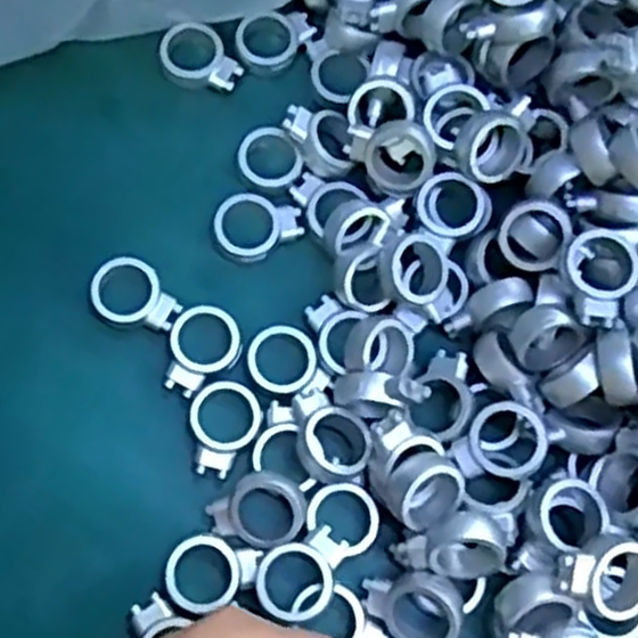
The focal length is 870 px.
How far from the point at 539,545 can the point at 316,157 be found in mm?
164

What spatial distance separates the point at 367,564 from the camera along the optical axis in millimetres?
310

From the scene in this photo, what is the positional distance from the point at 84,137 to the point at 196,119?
4.6cm

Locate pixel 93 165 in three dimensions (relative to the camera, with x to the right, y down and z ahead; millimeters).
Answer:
(-90, -61, 343)

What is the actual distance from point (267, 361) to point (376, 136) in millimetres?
94

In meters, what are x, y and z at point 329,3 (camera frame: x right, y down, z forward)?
(0.004, -0.128, 0.356)

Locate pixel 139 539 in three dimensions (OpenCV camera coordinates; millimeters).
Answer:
(-63, 77, 301)

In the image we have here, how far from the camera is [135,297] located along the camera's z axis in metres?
0.323

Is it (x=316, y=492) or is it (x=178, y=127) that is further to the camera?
(x=178, y=127)

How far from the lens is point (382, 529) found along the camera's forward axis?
0.310 metres

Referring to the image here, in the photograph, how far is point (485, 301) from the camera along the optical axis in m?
0.327

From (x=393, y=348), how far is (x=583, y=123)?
0.352 ft

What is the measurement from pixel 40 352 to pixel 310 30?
0.561ft

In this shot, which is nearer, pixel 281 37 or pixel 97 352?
pixel 97 352

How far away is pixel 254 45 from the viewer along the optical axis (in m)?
0.365

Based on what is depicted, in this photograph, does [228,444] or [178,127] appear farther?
[178,127]

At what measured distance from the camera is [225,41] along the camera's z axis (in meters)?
0.352

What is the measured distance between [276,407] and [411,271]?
74mm

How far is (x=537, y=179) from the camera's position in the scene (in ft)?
1.091

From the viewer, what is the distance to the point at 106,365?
32.4 centimetres

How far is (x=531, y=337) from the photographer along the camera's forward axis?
0.313 meters
